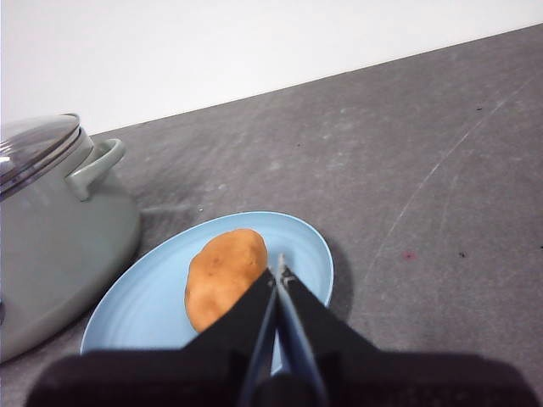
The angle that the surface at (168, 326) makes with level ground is 2 degrees.
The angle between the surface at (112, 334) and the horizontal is 31 degrees.
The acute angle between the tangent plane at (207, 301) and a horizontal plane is 41 degrees.
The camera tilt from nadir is 59 degrees.
